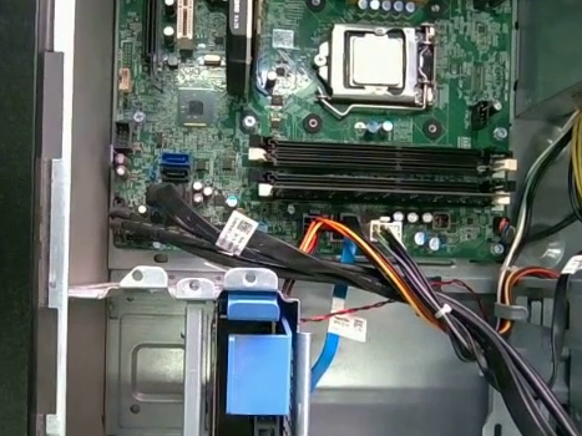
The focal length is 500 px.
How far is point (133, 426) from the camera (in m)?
0.310
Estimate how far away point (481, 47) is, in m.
0.305
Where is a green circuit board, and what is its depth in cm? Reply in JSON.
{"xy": [474, 36], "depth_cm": 30.5}
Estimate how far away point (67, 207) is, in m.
0.147
